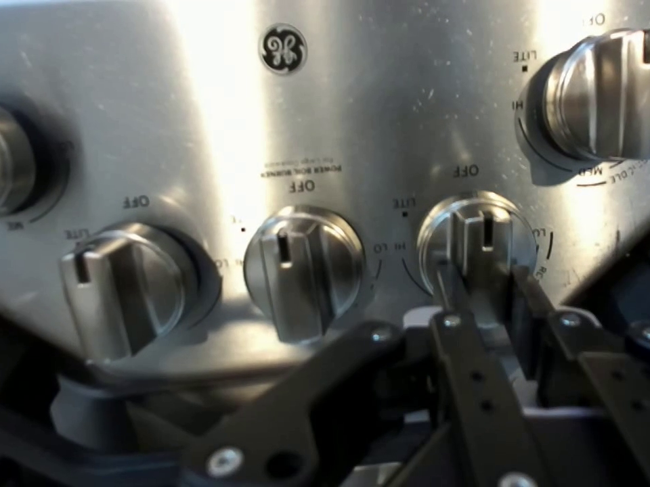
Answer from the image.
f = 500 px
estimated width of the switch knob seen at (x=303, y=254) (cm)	4
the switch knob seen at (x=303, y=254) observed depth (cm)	15
